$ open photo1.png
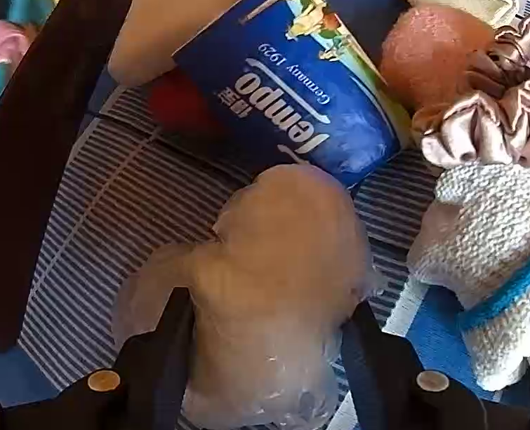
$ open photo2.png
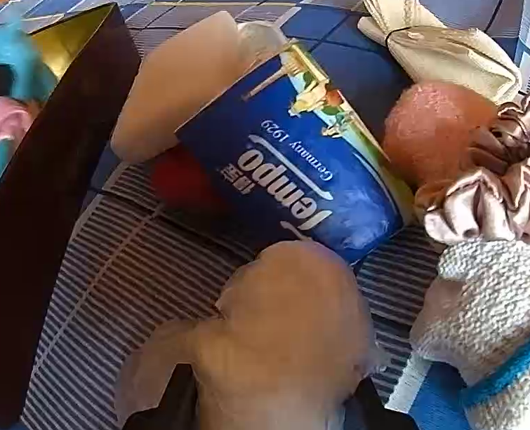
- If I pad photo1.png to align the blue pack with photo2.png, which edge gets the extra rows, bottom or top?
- Top
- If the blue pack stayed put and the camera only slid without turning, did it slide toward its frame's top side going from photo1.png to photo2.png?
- Yes
